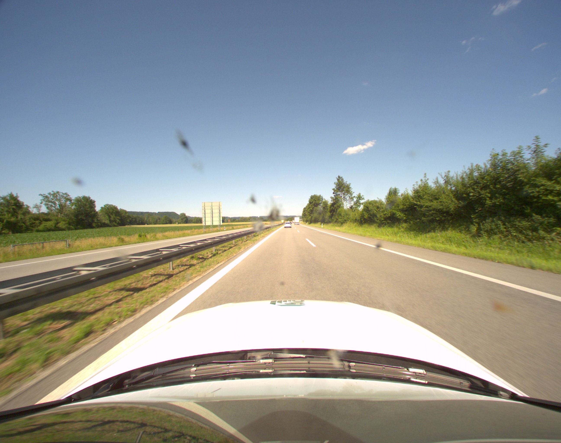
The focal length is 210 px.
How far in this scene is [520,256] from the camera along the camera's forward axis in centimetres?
771

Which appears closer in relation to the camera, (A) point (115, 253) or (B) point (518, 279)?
(B) point (518, 279)

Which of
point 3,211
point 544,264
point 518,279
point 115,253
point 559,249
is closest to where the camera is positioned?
point 518,279

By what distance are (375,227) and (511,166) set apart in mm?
17627

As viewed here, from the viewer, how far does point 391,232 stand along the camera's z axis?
22.0m

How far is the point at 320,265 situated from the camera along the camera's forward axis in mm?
7362

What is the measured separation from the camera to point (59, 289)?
10.4 feet

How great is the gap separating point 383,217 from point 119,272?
25.6 m

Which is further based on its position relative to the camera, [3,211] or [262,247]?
[3,211]

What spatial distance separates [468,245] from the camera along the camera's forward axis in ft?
37.8

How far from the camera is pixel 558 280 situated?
5.34 meters

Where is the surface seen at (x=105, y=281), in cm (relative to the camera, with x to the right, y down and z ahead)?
(-333, 112, 390)

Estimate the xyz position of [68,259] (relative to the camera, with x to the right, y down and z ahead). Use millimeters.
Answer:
(-11473, 2063, 11165)

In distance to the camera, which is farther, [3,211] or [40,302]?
[3,211]

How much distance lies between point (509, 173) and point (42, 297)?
17.8m

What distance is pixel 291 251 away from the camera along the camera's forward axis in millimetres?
11017

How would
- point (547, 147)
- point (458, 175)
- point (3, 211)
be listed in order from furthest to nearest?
1. point (3, 211)
2. point (458, 175)
3. point (547, 147)

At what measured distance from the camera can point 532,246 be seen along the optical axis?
9.23m

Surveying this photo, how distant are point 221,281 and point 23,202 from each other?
11808 centimetres

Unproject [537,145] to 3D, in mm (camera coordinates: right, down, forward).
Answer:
(12439, -3636, 10298)

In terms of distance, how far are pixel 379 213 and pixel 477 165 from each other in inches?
548

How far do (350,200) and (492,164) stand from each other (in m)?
42.6

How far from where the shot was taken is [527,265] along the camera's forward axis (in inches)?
276
